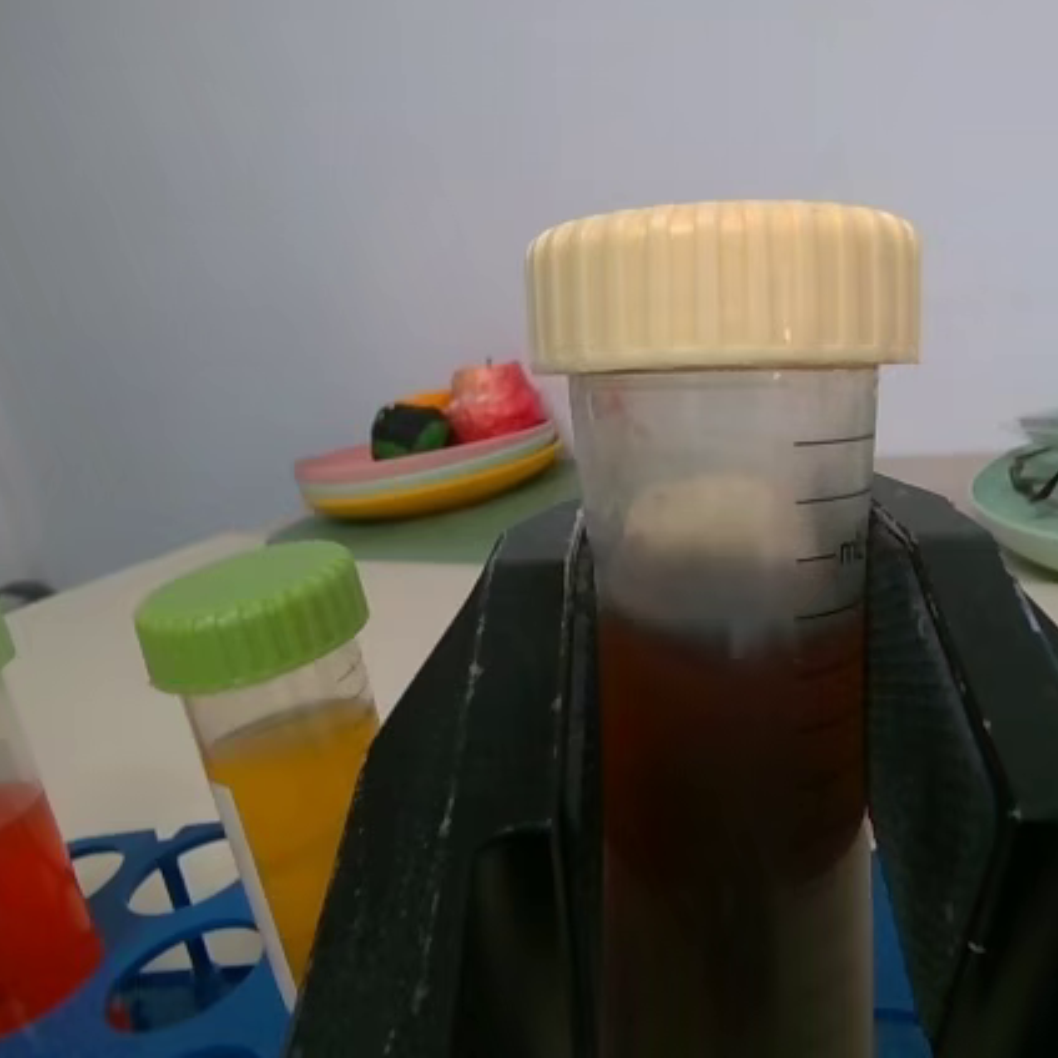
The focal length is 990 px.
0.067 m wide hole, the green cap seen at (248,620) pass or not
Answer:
Yes.
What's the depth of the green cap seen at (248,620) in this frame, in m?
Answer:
0.135 m.
